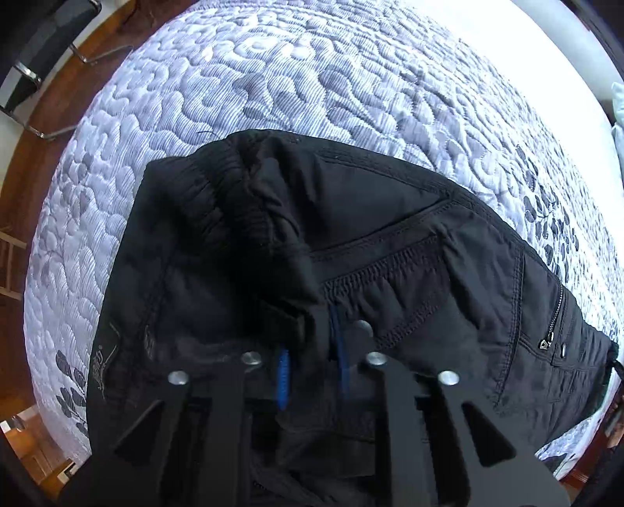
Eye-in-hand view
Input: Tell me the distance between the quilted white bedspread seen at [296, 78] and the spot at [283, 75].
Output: The vector from the quilted white bedspread seen at [296, 78] to the spot at [283, 75] has a length of 16 millimetres.
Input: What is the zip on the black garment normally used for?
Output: Opening and closing a pocket
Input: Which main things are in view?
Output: Black garment, quilted bedspread, gripper, chair, wooden floor
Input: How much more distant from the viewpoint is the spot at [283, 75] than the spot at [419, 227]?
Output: The depth gap between the spot at [419, 227] and the farther spot at [283, 75] is 30 millimetres.
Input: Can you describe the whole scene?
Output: A wide-angle view looks down on a bed with a pale quilted cover that has dark leaf patterns. A black garment with seams and a zip lies bunched up on it, with dark gripper parts in front. A reddish-brown wooden floor and part of a chair with metal legs show at the left.
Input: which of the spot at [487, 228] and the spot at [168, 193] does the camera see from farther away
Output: Between the spot at [487, 228] and the spot at [168, 193], the more distant from the lens is the spot at [487, 228].
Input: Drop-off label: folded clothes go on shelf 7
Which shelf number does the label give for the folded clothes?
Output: The label says folded clothes go on shelf 7.
